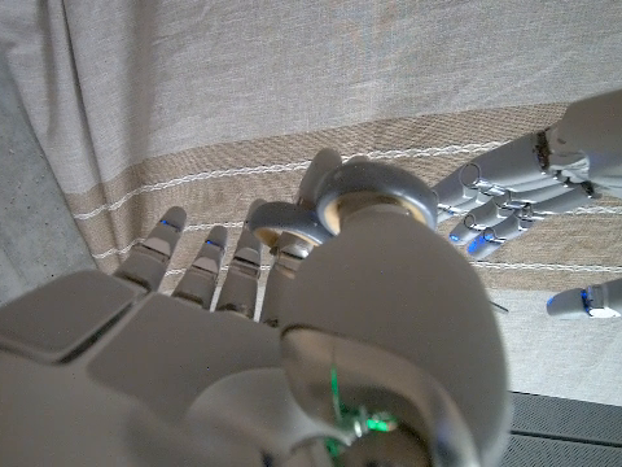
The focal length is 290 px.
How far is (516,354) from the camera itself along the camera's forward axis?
699mm

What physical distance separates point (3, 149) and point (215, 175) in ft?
1.270

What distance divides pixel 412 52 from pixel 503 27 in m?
0.116

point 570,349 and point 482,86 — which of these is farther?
point 570,349

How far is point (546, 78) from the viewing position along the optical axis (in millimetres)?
466

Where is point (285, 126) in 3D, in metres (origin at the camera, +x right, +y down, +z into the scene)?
(-0.047, -0.174, 0.514)

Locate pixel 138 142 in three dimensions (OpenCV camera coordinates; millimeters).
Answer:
(-342, -167, 538)

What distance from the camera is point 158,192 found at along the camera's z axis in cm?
57.3

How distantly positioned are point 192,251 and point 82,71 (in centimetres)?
37.2

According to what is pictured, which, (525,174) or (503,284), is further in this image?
(503,284)

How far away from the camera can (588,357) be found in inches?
26.81

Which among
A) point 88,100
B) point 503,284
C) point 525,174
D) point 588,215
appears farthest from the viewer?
point 503,284

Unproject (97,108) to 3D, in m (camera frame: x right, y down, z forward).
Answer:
(-0.407, -0.220, 0.512)

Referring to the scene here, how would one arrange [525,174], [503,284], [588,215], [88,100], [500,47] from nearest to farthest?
[525,174] → [500,47] → [88,100] → [588,215] → [503,284]

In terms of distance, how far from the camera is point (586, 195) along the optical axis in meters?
0.196

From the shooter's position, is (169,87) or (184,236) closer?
(169,87)

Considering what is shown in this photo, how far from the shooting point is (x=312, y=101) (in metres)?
0.496

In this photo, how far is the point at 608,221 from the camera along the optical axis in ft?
1.812

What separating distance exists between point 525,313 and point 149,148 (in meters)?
0.821

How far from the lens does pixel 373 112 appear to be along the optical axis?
50.0cm

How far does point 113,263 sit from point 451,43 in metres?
0.815

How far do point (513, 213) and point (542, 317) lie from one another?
1.825ft

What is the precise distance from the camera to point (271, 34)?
0.454 meters
